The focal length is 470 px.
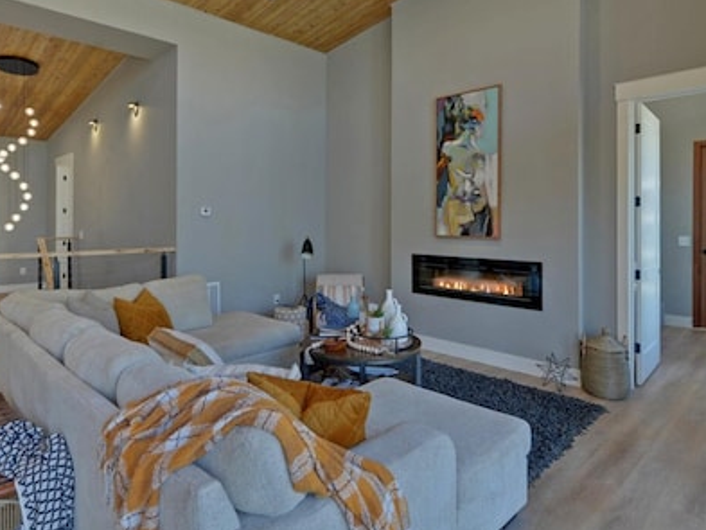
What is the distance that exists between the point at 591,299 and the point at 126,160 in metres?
5.43

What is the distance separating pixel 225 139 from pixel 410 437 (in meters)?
4.36

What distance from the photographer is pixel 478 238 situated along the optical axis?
4.46 meters

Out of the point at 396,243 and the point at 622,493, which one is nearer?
the point at 622,493

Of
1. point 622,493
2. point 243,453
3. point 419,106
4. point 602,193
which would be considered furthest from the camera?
point 419,106

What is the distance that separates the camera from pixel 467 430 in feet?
6.73

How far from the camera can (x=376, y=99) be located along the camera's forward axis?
5527 millimetres

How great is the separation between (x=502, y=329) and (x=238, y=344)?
2.35m

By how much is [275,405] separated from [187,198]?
4.03 m

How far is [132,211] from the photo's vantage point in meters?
5.75

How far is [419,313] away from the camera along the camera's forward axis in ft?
16.4

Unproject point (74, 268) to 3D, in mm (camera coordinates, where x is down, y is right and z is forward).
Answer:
(36, -4203, 7149)

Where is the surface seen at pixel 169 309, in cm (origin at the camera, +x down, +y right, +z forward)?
(35, -147, 383)

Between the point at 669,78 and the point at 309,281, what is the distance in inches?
167

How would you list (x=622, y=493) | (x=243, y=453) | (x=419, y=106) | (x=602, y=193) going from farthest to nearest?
(x=419, y=106)
(x=602, y=193)
(x=622, y=493)
(x=243, y=453)

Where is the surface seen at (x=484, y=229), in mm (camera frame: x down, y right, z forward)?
(-344, 1215, 4393)

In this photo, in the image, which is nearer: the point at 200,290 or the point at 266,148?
the point at 200,290

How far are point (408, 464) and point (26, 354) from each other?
178 cm

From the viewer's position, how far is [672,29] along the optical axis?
3515mm

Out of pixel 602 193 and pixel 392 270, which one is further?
pixel 392 270

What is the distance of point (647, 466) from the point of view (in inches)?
105

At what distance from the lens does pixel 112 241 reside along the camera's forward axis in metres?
6.26

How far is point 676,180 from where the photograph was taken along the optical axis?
231 inches
